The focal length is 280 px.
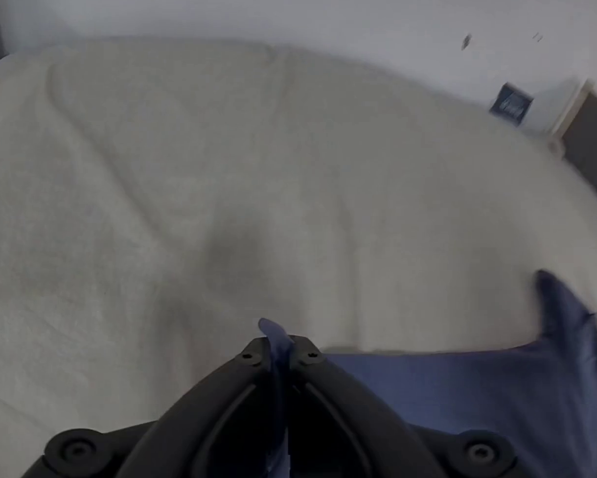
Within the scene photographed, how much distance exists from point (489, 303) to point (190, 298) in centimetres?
30.1

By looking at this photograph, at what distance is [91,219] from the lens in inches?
8.10

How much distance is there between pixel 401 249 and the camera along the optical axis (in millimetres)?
273

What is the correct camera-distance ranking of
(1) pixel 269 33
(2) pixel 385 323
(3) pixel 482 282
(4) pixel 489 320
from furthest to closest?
(1) pixel 269 33
(3) pixel 482 282
(4) pixel 489 320
(2) pixel 385 323

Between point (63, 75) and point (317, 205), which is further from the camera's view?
point (63, 75)

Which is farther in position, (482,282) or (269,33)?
(269,33)

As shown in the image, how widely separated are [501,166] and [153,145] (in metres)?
0.63

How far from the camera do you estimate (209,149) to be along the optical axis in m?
0.29

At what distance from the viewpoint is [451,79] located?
714 millimetres

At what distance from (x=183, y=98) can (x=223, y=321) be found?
1.071ft

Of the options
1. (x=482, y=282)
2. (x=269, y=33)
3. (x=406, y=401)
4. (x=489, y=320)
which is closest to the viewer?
(x=406, y=401)

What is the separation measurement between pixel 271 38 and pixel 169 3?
1.028 feet

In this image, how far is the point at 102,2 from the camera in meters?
0.46

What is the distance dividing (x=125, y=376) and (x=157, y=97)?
0.37 meters

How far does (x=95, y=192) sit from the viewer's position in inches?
8.72

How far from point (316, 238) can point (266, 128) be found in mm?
177

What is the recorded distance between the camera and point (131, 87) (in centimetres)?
34.7

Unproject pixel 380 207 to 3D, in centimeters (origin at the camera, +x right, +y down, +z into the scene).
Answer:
(9.2, -3.4, 30.2)

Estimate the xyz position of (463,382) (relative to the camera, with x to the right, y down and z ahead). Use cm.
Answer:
(14.6, 12.7, 19.9)

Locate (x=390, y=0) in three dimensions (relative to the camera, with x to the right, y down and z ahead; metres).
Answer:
(0.265, -0.628, 0.537)

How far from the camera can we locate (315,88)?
1.503ft

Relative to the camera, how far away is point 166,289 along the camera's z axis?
0.634ft

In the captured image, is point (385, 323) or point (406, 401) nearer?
point (406, 401)
